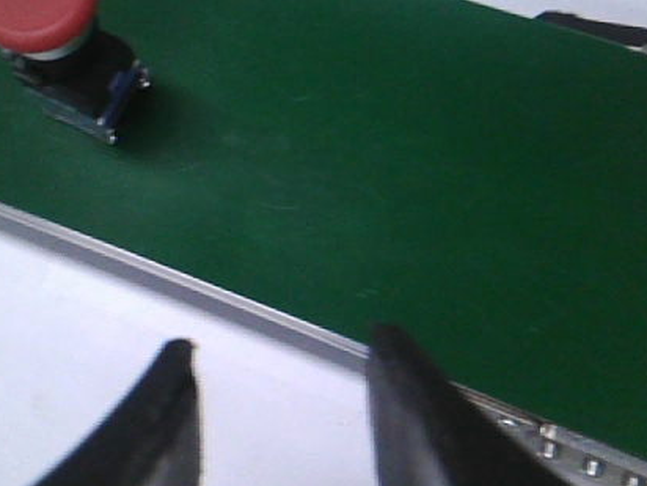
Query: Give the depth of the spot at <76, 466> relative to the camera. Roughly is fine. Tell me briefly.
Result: I'd say 8 centimetres.
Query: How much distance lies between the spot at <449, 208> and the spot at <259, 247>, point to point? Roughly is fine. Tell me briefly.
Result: approx 7 centimetres
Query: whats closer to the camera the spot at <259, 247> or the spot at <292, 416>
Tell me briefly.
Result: The spot at <259, 247>, by the look of it.
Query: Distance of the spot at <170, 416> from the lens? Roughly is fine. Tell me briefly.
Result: Roughly 9 centimetres from the viewpoint.
